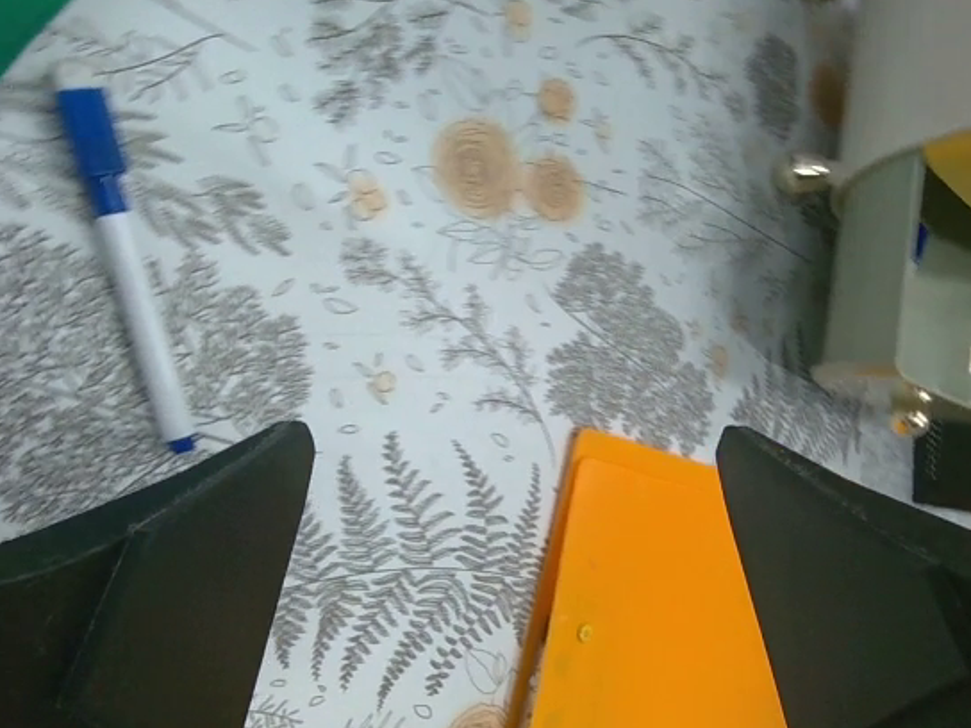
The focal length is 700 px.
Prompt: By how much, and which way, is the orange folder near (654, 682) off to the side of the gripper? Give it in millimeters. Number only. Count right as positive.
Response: 67

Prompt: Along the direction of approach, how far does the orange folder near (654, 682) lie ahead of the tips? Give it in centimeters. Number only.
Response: 1.4

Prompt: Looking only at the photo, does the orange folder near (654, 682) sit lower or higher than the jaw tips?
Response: lower

